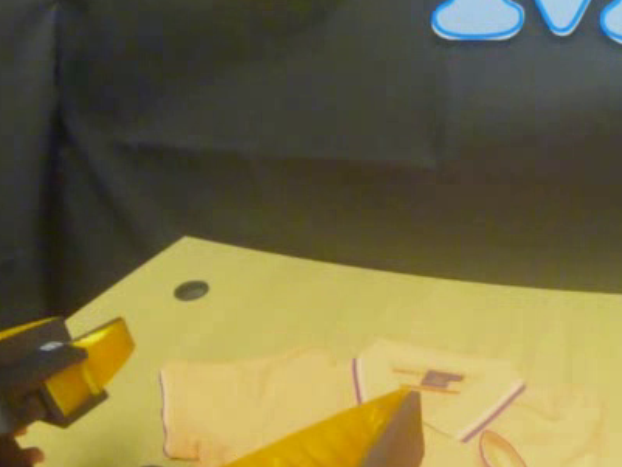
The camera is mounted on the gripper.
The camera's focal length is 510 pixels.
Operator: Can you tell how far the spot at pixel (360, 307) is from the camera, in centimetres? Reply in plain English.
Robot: The spot at pixel (360, 307) appears at a camera distance of 61.2 centimetres.
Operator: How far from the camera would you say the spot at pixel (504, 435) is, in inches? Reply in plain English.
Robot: Looking through the camera, the spot at pixel (504, 435) is about 15.3 inches away.
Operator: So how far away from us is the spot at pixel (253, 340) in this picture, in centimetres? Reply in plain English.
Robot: The spot at pixel (253, 340) sits 58.7 centimetres from the camera.
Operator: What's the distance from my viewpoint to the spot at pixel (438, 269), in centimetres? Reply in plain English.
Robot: Relative to the camera, the spot at pixel (438, 269) sits at a depth of 65.3 centimetres.
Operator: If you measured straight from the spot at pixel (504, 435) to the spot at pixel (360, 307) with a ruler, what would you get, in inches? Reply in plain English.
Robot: Between the spot at pixel (504, 435) and the spot at pixel (360, 307), the distance is 10.4 inches.
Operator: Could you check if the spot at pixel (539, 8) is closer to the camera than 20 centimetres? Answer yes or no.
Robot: No.
